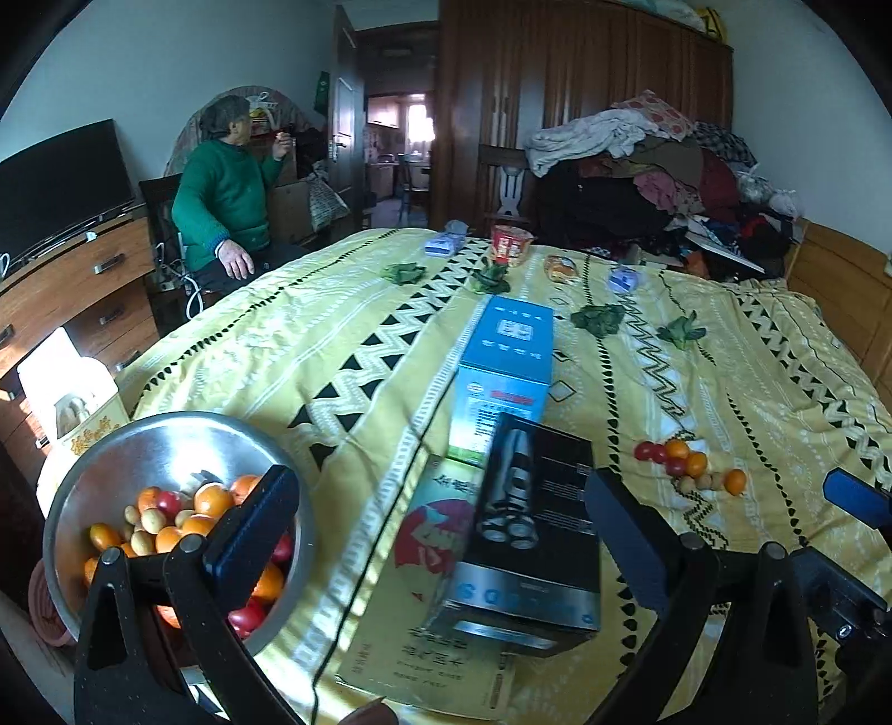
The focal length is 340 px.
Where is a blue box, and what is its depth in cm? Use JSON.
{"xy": [506, 361], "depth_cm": 30.1}
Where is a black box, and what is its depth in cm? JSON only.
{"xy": [524, 580], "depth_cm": 16.6}
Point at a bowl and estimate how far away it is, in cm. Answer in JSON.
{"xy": [168, 449], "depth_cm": 27.4}
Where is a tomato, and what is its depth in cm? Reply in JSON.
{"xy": [645, 449], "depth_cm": 40.0}
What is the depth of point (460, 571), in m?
0.167
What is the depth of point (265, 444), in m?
0.289
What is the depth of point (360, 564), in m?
0.252
